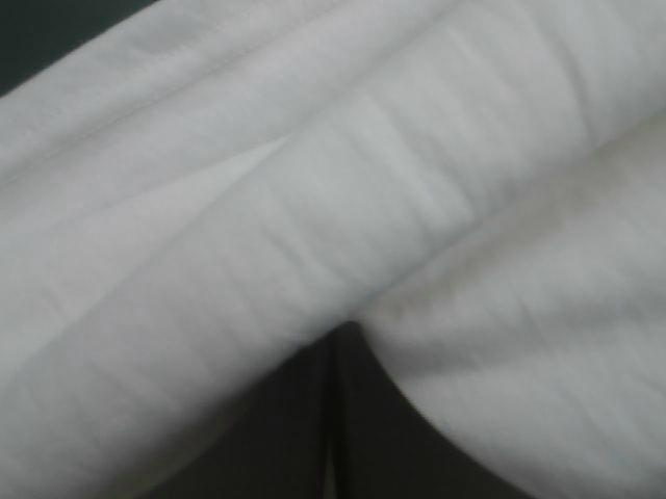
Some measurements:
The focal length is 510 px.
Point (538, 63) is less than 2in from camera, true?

no

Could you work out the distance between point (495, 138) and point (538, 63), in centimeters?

It's about 1.7cm.

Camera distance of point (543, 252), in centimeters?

That's 11.2cm.

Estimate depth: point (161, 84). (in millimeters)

122mm from the camera.

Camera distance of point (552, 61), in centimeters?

It's about 10.2cm away.

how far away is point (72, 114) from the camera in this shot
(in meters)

Depth: 0.122m.

